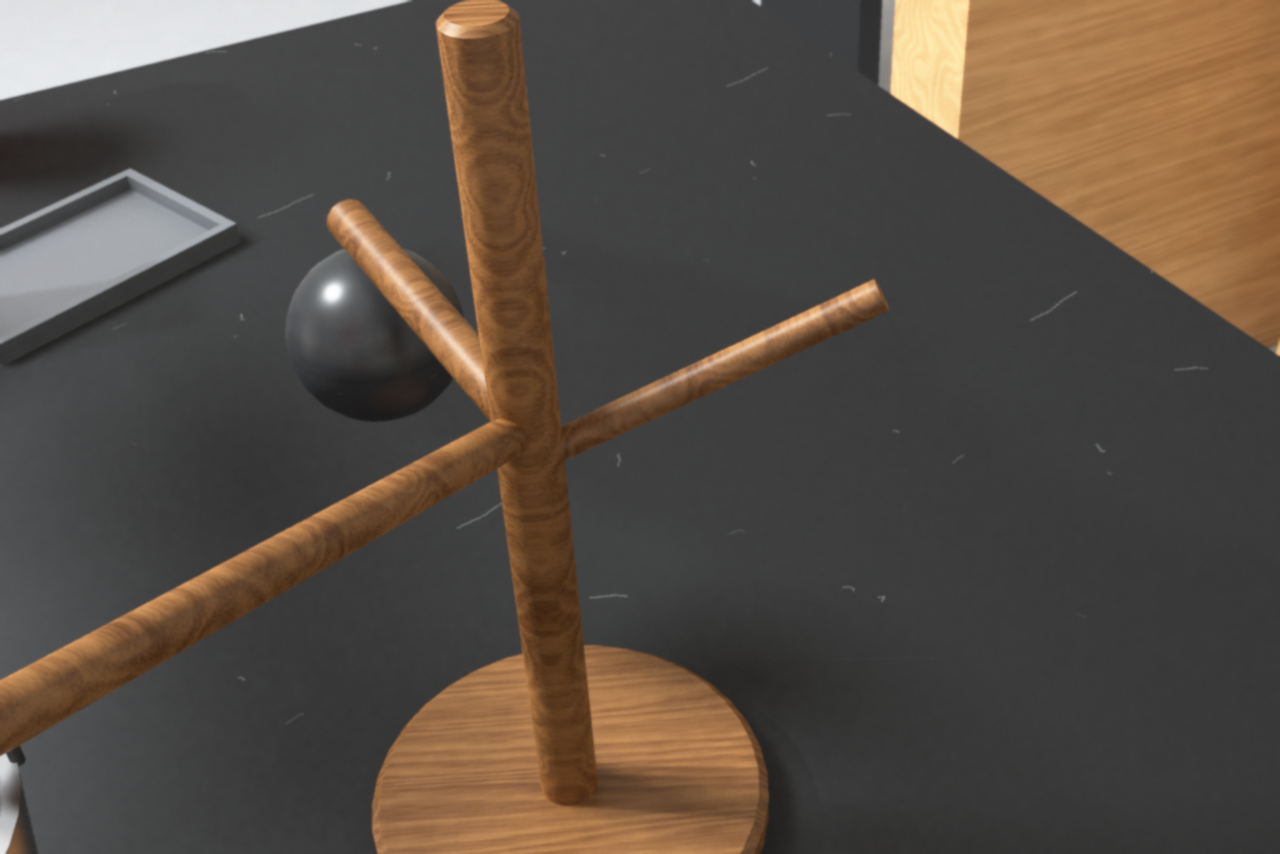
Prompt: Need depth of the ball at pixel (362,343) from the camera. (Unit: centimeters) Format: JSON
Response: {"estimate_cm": 47.8}

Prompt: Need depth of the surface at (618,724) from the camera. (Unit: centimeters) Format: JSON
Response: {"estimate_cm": 53.4}

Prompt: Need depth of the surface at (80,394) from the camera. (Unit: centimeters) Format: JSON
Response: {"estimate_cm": 72.4}

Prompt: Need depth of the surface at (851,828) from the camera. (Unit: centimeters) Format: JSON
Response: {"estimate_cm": 51.3}

